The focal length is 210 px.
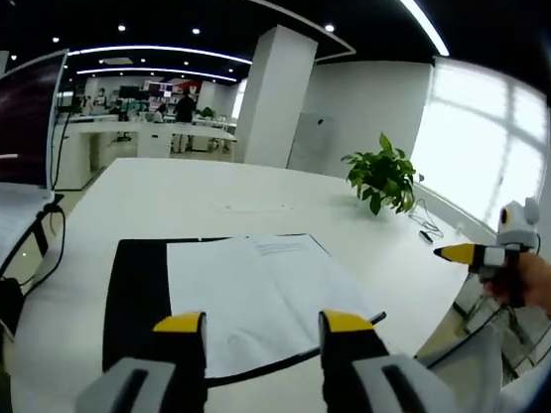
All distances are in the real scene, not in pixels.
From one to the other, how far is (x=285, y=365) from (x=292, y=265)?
222 millimetres

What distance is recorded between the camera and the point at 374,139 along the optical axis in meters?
2.64

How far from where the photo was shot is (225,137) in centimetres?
245.6

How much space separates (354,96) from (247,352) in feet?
11.86

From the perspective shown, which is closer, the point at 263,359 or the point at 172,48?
the point at 263,359

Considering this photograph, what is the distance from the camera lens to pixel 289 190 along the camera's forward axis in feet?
3.12

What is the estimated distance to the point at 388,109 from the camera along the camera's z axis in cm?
240.7

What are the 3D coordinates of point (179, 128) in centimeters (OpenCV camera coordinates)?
(-124.6, -104.2, 240.2)

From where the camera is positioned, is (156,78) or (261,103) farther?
(156,78)

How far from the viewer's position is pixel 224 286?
1.095ft

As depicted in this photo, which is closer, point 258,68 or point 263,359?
point 263,359

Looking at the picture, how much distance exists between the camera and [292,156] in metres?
4.18

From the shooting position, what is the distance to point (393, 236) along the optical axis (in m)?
0.76

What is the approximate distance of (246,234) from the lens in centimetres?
51.3

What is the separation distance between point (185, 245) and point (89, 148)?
10.336 ft

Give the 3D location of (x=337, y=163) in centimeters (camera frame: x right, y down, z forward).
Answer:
(100.5, -70.8, 325.9)

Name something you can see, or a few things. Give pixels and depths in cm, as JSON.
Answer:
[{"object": "folder", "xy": [250, 287], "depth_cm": 34.6}]

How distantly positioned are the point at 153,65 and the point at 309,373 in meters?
7.53
